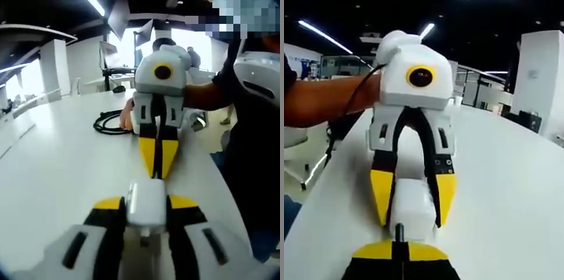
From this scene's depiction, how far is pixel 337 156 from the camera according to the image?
0.855ft

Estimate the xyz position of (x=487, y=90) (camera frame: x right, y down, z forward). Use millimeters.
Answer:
(2436, -1940, 6339)

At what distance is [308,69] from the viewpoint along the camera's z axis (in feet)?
16.20

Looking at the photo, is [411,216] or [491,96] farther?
[491,96]

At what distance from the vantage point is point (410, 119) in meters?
0.20

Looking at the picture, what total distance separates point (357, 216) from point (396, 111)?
0.12 meters

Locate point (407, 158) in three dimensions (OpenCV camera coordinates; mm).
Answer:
(-29, 32, 303)

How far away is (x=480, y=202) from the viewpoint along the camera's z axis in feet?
0.71

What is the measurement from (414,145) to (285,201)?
0.31m

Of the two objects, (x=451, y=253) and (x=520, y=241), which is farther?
(x=520, y=241)

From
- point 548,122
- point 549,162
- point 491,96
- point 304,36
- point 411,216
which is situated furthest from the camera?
point 491,96

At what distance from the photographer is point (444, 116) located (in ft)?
0.65

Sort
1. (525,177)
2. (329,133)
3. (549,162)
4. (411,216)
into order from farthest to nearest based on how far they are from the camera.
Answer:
(329,133) → (549,162) → (525,177) → (411,216)

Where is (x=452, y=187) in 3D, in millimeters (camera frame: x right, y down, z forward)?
(29, 46, 168)

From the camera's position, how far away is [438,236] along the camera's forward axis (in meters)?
0.15

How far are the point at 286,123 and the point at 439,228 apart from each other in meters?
0.32

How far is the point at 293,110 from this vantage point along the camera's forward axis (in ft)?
0.81

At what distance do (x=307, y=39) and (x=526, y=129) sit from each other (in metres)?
6.02

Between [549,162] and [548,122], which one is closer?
[549,162]

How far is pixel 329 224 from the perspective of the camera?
0.13 meters

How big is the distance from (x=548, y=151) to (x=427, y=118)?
0.75m

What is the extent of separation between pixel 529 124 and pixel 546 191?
254.1 cm

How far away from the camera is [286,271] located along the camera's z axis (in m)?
0.07
